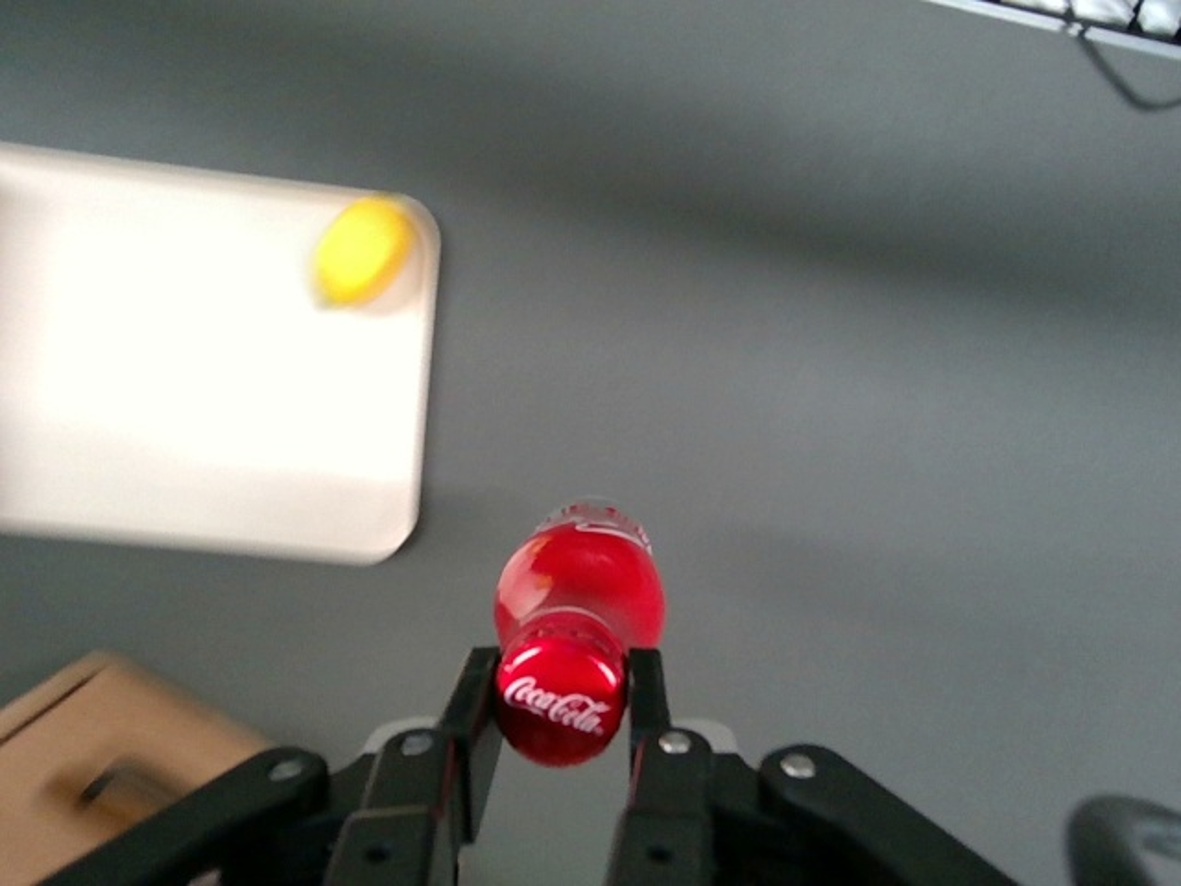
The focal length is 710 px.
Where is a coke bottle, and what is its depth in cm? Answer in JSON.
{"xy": [547, 683], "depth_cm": 13.5}
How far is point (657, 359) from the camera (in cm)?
54.6
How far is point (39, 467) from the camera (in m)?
0.519
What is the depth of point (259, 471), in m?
0.533
